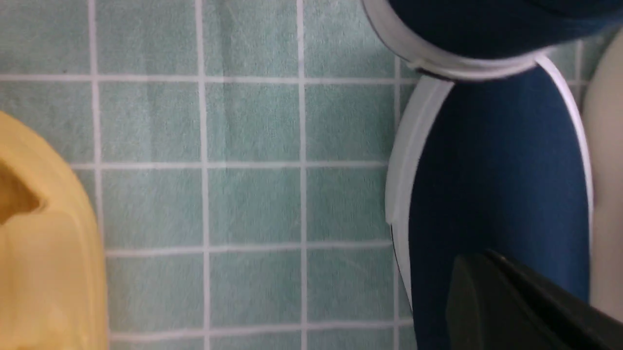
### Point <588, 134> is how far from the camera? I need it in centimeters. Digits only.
22.1

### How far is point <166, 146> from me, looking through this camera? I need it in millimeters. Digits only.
209

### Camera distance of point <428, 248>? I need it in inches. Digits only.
7.5

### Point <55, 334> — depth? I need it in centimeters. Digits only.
17.4

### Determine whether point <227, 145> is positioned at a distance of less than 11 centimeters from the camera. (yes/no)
No

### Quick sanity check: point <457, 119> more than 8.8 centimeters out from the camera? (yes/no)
Yes

